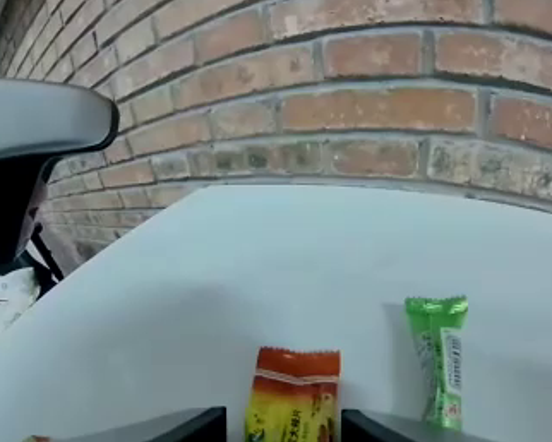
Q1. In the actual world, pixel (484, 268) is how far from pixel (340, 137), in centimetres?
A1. 22.5 cm

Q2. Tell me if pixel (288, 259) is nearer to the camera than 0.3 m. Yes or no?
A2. Yes

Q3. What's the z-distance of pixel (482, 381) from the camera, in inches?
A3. 3.7 in

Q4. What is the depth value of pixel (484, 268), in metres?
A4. 0.168 m

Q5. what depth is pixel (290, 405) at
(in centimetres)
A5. 9.9 cm

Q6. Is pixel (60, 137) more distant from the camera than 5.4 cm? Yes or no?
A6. Yes

